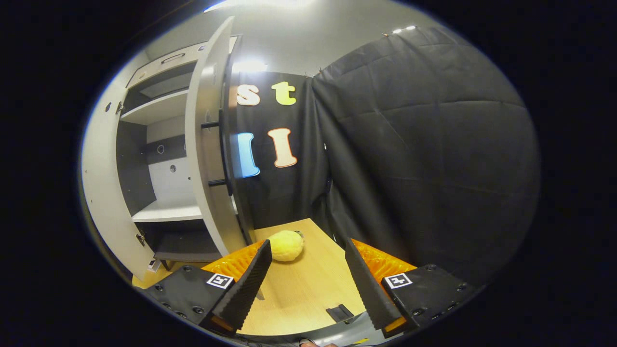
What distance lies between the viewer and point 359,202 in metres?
0.921

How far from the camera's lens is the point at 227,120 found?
13.42 inches

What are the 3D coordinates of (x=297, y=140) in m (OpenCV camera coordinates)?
(-0.086, -0.314, 1.133)

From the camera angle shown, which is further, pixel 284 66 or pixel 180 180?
pixel 284 66

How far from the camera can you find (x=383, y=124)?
669mm

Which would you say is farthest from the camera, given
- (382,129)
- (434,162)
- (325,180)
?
(325,180)

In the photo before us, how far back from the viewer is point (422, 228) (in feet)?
1.833

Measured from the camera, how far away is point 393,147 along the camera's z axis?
0.654 meters

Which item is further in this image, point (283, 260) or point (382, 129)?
point (382, 129)

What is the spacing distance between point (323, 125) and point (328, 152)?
24.5 cm

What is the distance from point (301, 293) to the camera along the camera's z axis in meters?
0.420

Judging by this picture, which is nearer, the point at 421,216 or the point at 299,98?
the point at 421,216

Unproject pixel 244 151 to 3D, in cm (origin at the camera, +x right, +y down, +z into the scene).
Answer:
(-37.5, -16.9, 83.4)

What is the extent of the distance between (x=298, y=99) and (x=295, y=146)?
19.00 inches

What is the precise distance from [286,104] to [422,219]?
4.106 feet

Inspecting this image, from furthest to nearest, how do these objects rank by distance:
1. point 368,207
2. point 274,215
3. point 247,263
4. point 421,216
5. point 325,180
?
point 325,180
point 274,215
point 368,207
point 421,216
point 247,263

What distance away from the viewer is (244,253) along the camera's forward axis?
11.1 centimetres

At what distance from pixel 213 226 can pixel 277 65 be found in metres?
1.584

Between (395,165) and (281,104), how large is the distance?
3.106 ft

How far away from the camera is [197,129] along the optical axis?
0.479 feet

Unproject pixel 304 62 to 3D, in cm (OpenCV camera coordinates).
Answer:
(-4.4, -135.5, 119.5)

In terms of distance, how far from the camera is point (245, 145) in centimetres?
83.6

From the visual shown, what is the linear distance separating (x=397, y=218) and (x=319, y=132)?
882mm
